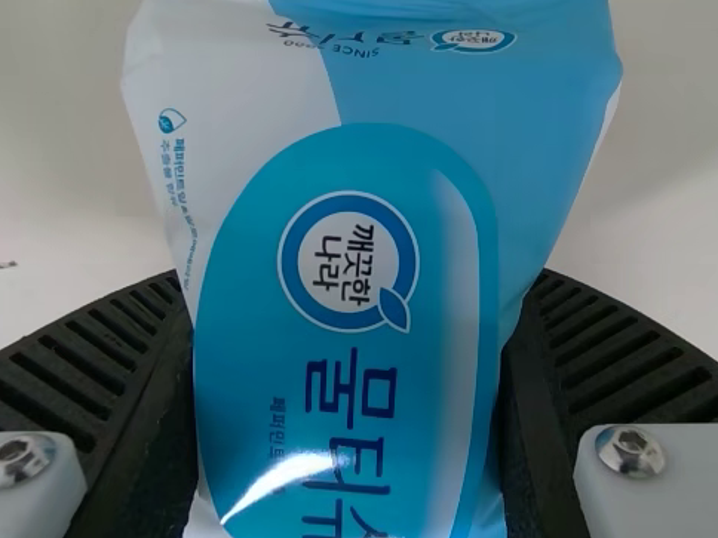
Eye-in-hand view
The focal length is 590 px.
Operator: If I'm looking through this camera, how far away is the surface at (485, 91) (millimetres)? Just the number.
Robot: 84
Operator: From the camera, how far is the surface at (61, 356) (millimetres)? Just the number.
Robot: 90
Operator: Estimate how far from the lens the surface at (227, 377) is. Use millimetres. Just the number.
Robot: 87
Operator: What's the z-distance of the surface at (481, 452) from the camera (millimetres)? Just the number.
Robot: 87
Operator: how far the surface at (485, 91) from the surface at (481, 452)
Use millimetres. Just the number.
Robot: 54
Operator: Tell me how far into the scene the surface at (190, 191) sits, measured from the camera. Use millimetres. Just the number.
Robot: 89
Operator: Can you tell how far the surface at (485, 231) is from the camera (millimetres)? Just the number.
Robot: 83
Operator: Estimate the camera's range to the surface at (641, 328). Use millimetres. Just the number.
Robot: 87
